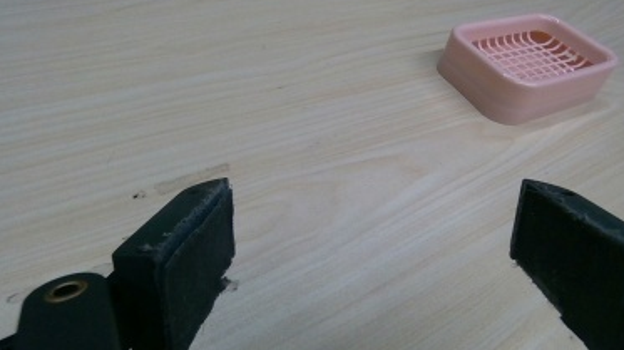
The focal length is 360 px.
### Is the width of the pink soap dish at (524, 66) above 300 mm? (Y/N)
N.

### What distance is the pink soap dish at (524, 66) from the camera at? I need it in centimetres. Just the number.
28.8

